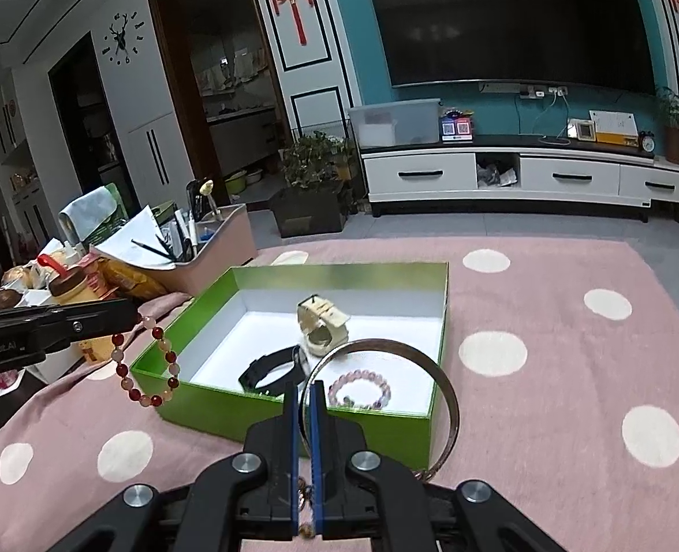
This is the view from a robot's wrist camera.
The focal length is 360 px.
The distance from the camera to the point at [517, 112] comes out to 1728 mm.
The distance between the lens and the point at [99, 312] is 158 mm.
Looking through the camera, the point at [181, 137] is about 2457 mm away.
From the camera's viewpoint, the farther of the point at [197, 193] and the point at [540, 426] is the point at [197, 193].
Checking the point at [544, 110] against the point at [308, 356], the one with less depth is the point at [308, 356].
